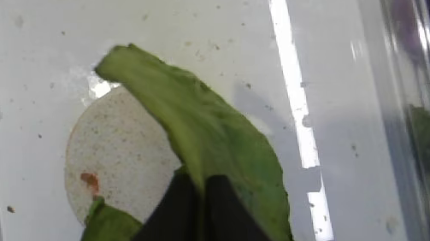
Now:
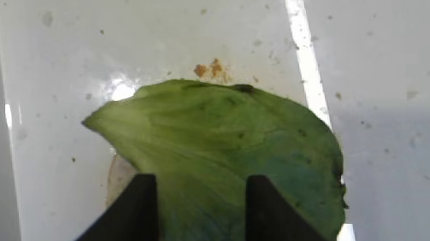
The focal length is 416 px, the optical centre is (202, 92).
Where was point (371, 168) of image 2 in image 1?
[273, 141]
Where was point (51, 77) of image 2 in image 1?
[22, 70]
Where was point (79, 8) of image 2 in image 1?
[44, 14]
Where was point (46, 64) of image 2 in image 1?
[18, 59]
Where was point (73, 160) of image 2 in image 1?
[40, 136]
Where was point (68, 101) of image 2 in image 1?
[36, 89]
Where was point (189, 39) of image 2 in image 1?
[134, 40]
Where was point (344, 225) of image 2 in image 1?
hidden
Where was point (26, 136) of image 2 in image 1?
[2, 117]
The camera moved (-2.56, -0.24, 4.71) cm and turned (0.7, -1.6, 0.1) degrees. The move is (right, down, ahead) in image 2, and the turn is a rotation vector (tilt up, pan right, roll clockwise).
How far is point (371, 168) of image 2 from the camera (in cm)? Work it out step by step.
Same point in image 1: (273, 141)
Lens distortion: small
With the camera's turn undone = (273, 141) rotated by (-0.7, 1.6, -0.1) degrees = (285, 146)
Disparity in x = 285 − 371 = -86 px
Pixels from centre = 285 − 202 = 83 px
Depth = (focal length × move right − pixels from centre × move ahead) / disparity = (416 × (-2.56) − 83 × 4.71) / (-86) = (-1064.96 − 390.93) / (-86) = -1455.89 / (-86) = 16.9 cm
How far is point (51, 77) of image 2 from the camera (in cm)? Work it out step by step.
Same point in image 1: (22, 70)
Lens distortion: small
With the camera's turn undone = (22, 70) rotated by (-0.7, 1.6, -0.1) degrees = (36, 76)
Disparity in x = 36 − 51 = -15 px
Pixels from centre = 36 − 202 = -166 px
Depth = (focal length × move right − pixels from centre × move ahead) / disparity = (416 × (-2.56) − (-166) × 4.71) / (-15) = (-1064.96 − (-781.86)) / (-15) = -283.1 / (-15) = 18.9 cm
